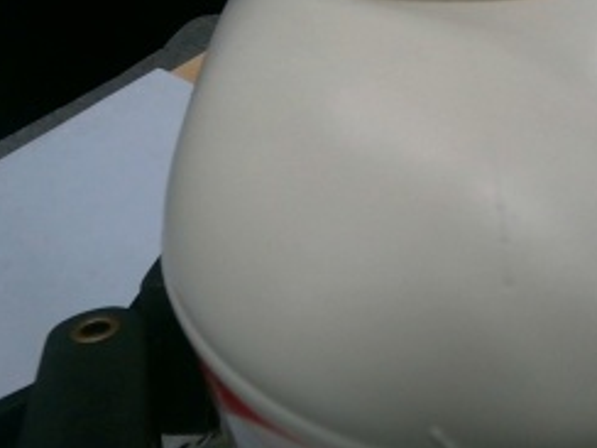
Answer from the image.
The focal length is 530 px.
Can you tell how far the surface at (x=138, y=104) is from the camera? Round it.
41cm
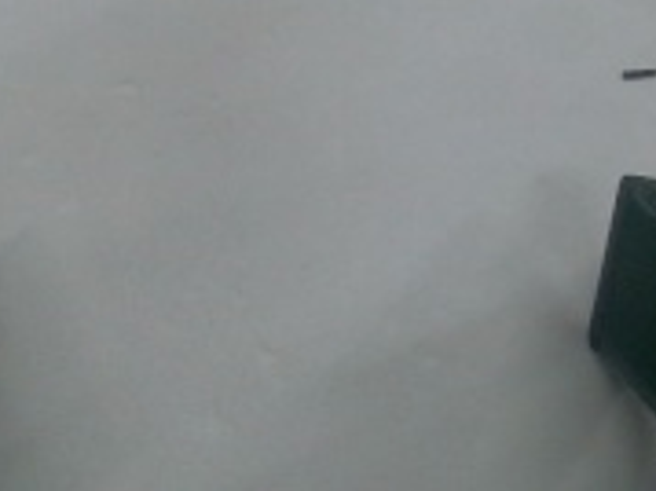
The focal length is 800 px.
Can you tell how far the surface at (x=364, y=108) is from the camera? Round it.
12cm
